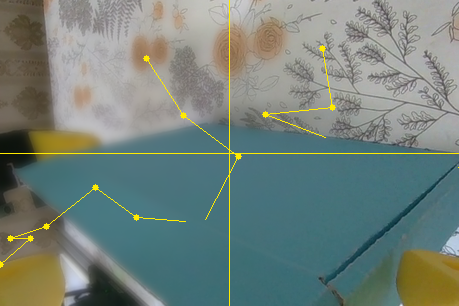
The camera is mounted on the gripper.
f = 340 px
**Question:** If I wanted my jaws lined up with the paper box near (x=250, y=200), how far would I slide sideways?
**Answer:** To be in line with the paper box near (x=250, y=200), the fingertips should slide 0.8 cm to the right.

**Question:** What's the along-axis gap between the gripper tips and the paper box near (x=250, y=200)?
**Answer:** The forward distance from the fingertips along the approach axis to the paper box near (x=250, y=200) is 3.7 cm.

